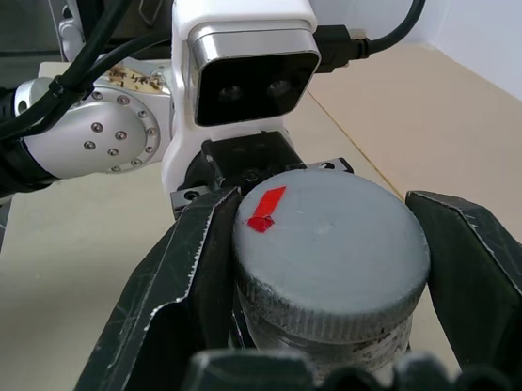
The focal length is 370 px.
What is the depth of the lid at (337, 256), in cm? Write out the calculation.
Physical span ≈ 4.3 cm
Endpoints: (235, 256), (428, 256)
Span in pixels = 428 − 235 = 193 px
Distance from the camera = focal length × physical span ÷ span in pixels = 370 × 4.3 ÷ 193 = 8.2 cm
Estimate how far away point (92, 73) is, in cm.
13.9
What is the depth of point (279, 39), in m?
0.117
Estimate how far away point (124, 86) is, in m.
0.194
